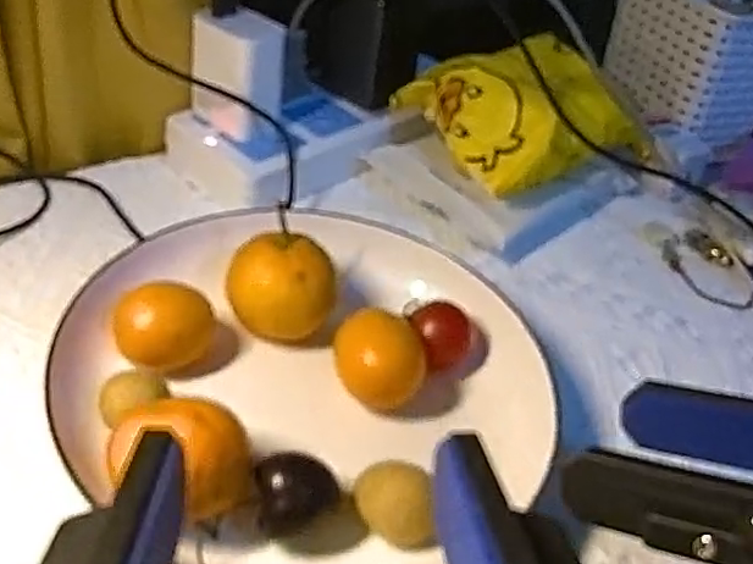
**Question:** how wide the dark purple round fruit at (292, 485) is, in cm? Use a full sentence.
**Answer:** Width-wise, the dark purple round fruit at (292, 485) comes in at 2.5 cm.

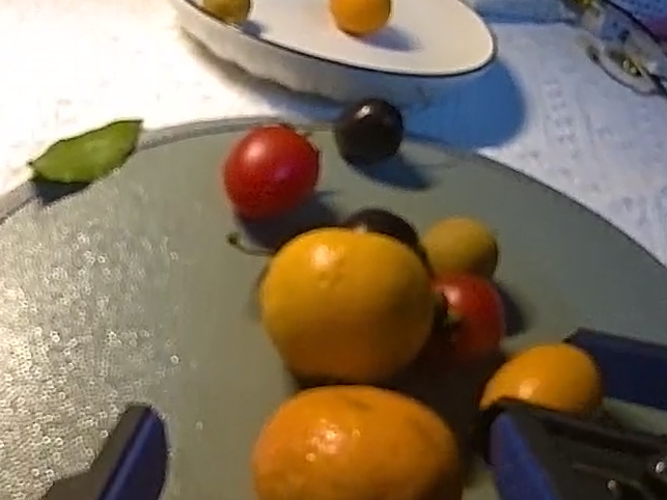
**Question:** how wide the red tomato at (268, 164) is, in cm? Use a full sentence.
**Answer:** Width-wise, the red tomato at (268, 164) comes in at 3.3 cm.

